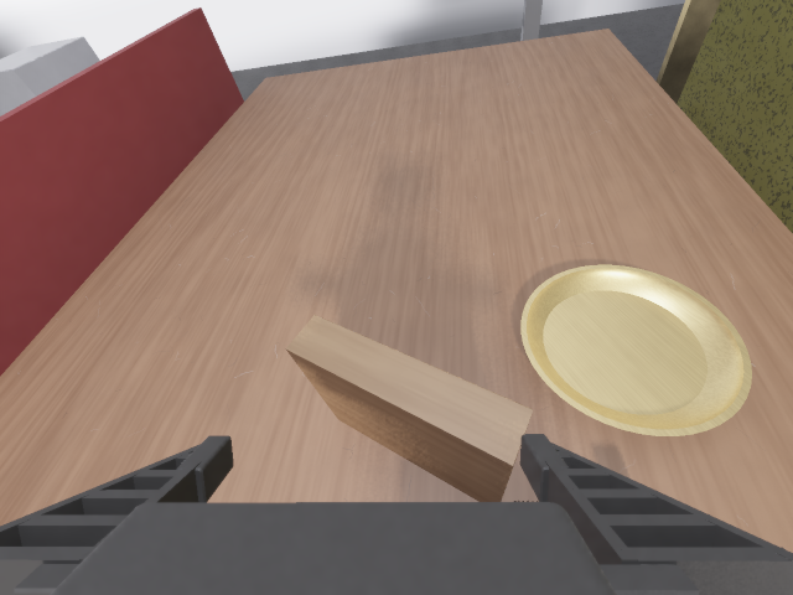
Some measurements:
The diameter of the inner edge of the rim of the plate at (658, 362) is 14 centimetres.
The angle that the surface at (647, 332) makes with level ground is 0°.
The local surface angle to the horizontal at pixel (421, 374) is 0°.
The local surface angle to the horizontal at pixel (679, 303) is 39°.
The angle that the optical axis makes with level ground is 49°.
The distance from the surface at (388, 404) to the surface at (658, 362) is 21 centimetres.
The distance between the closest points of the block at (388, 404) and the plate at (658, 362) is 6 centimetres.
